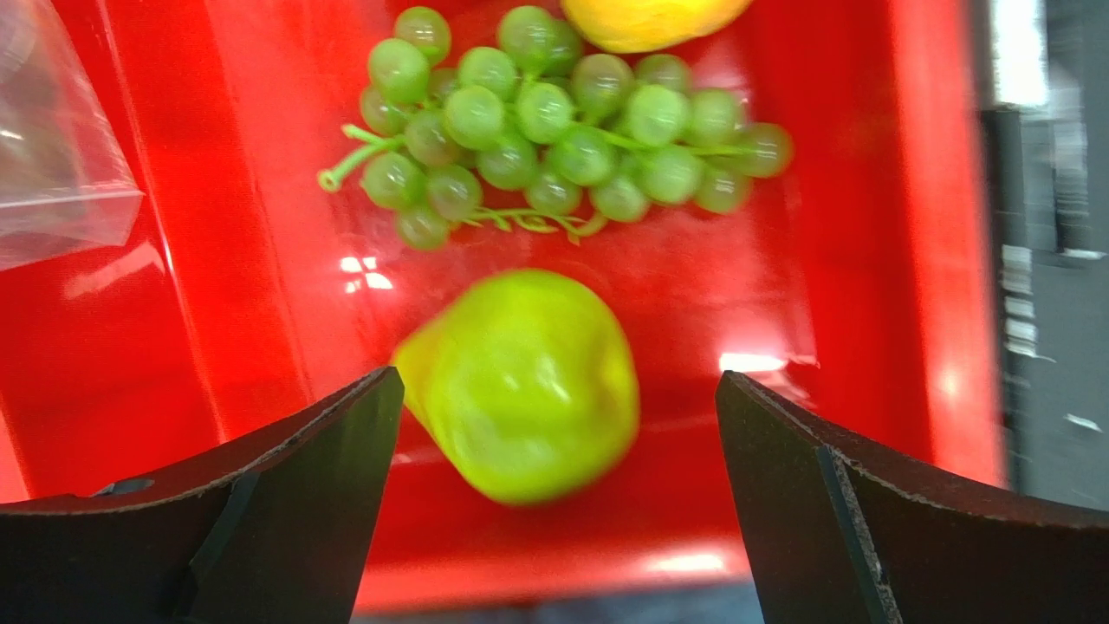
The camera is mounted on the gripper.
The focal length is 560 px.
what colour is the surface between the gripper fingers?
bright red

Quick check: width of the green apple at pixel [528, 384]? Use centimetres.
6.8 centimetres

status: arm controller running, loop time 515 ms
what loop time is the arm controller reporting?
the arm controller is reporting a loop time of 515 ms.

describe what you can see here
two dark gripper fingers reach in from the bottom over a shiny red tray or bin. inside are a bunch of green grapes, a rounded yellow-green item and part of something yellow at the top. there's a clear plastic bag on the left and some blurry black and grey stuff on the right.

